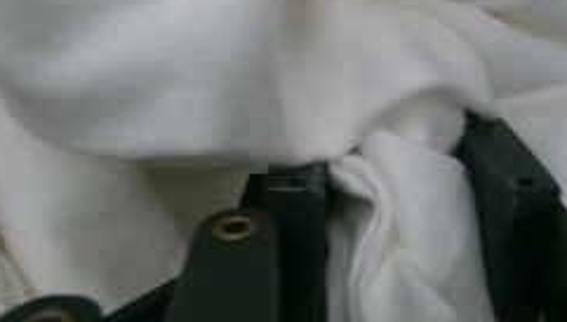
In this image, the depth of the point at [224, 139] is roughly 9 cm.
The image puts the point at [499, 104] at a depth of 11 cm.
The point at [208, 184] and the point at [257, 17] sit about 4 cm from each other.
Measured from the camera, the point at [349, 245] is 9 cm away.
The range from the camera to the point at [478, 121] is 9 cm.
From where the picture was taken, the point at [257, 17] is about 8 cm away.
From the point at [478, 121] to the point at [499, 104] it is 2 cm.
